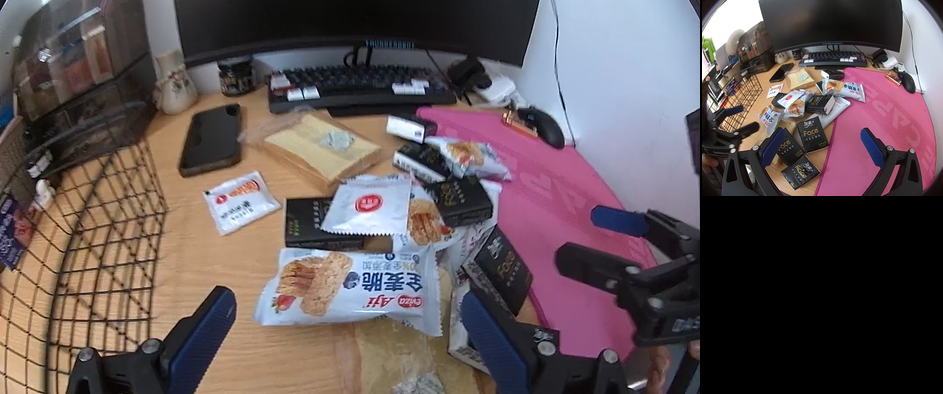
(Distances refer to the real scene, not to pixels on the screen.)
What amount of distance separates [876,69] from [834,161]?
0.368m

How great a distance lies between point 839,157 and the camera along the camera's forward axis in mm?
153

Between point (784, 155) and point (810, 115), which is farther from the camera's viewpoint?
point (810, 115)

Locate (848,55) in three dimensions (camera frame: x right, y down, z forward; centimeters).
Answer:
(12.0, -20.9, 37.5)

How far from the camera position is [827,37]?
281mm

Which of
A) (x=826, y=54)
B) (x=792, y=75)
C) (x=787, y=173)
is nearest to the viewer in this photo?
(x=787, y=173)

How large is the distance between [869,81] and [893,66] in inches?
6.23

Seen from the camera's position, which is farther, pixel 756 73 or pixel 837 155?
pixel 756 73

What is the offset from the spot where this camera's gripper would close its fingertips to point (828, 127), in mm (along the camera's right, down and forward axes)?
(13, 21, 75)

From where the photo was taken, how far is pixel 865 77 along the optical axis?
0.294m

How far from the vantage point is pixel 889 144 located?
144 mm

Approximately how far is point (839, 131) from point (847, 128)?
0.018 meters

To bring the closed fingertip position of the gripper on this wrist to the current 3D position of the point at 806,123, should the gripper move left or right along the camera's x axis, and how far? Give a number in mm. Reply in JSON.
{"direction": "left", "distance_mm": 30}

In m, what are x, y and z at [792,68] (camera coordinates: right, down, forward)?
(-0.145, -0.163, 0.425)

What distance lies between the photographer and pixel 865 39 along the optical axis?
25.2cm

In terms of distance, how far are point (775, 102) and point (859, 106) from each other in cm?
23.9

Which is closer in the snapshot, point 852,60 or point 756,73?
point 852,60

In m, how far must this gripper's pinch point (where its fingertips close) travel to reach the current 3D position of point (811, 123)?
0.051

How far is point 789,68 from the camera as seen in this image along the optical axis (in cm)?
41.5

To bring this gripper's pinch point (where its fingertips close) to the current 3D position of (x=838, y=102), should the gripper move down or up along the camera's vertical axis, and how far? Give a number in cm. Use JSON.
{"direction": "up", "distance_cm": 3.4}

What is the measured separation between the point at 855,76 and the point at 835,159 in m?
0.269

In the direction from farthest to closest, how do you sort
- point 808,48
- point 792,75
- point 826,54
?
point 808,48 > point 826,54 > point 792,75

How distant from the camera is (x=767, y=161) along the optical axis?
6.1 centimetres

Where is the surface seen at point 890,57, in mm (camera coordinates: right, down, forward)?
(299, -192, 295)

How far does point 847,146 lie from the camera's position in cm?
16.5

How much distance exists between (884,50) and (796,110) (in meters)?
0.454

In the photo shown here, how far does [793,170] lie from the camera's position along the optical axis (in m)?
0.131
